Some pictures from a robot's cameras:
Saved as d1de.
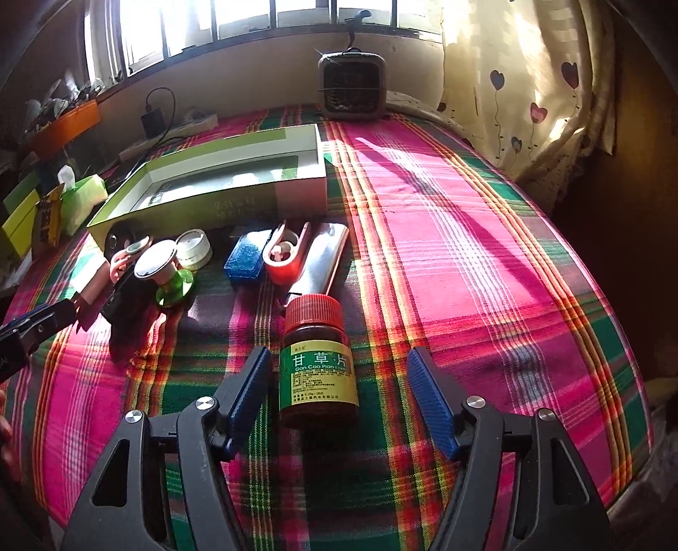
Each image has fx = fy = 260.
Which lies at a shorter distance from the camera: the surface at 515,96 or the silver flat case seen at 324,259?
silver flat case seen at 324,259
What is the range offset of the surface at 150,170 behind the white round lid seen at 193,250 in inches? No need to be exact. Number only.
4
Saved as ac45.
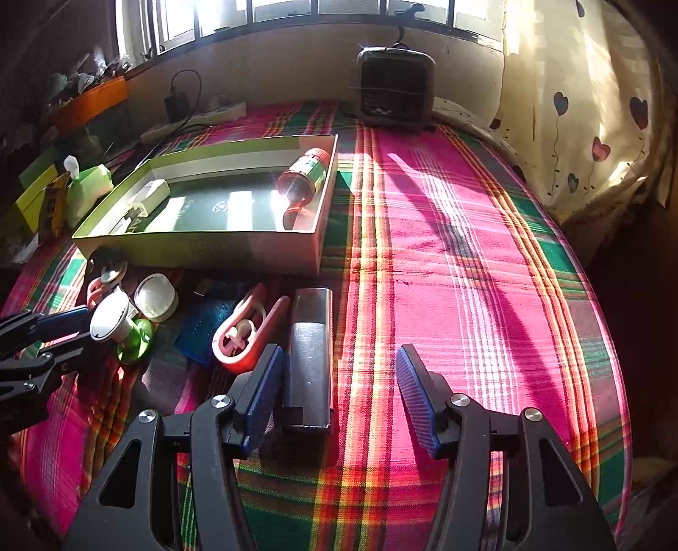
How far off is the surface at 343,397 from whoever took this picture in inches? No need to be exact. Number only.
4
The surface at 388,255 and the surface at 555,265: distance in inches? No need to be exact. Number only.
6
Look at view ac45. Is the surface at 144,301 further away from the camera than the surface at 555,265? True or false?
False.
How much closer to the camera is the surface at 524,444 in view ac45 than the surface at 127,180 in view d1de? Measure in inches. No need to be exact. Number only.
7
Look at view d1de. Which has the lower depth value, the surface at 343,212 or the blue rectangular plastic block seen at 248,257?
blue rectangular plastic block seen at 248,257
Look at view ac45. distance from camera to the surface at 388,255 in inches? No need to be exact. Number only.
7
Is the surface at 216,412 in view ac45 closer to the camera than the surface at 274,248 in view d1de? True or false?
True.
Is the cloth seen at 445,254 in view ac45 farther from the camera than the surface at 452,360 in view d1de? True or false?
True.
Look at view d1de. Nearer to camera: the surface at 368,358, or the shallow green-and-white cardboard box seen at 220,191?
surface at 368,358
